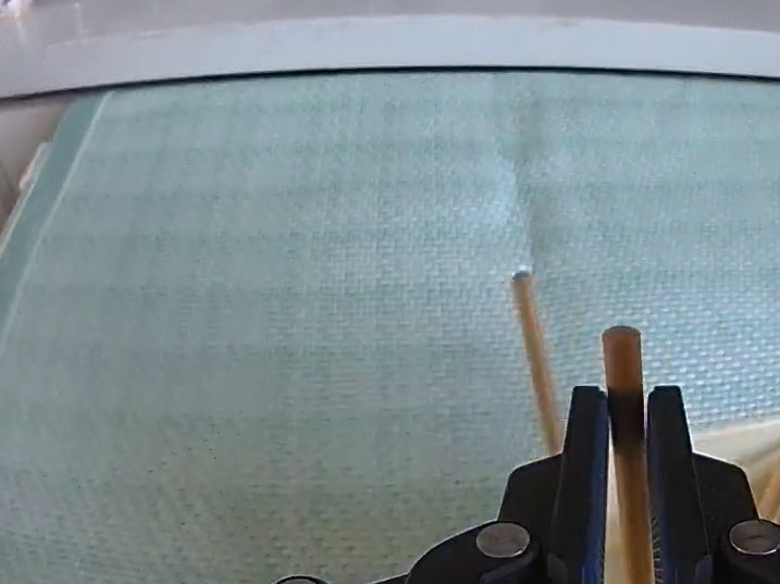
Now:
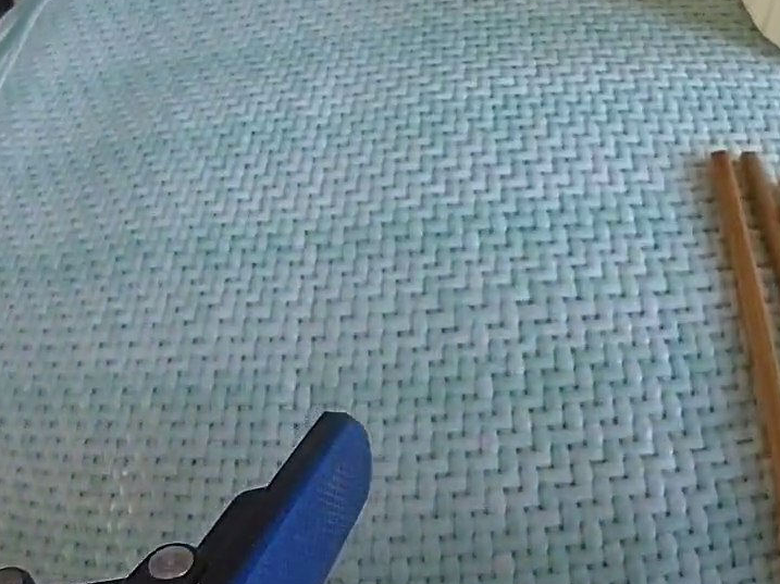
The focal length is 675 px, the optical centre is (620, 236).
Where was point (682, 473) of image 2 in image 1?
out of view
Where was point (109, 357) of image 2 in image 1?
out of view
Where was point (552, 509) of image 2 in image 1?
out of view
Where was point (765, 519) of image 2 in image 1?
out of view
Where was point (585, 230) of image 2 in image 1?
out of view
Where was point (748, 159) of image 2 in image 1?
out of view
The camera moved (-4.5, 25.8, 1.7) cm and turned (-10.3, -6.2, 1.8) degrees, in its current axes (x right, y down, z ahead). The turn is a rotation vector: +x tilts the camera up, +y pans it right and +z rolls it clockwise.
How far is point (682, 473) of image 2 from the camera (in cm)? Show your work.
Same point in image 1: out of view, so can't triangulate
Estimated depth ≈ 14.6 cm
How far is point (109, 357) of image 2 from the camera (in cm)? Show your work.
Same point in image 1: out of view, so can't triangulate
Estimated depth ≈ 14.5 cm
